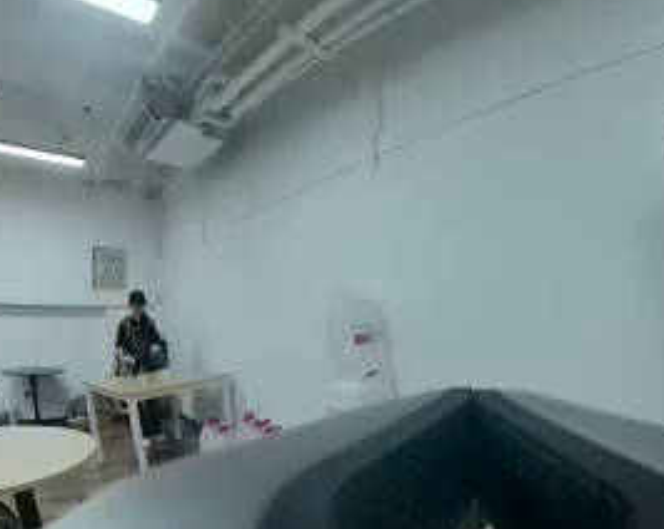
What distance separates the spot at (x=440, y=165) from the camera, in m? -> 1.81 m.
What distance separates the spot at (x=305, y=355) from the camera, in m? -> 2.70 m.
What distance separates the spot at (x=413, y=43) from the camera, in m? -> 1.96 m.
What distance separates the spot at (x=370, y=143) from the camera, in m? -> 2.20 m.
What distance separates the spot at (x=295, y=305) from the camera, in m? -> 2.78 m.
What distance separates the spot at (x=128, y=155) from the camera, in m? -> 4.36 m.
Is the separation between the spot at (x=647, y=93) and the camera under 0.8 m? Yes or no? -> No.
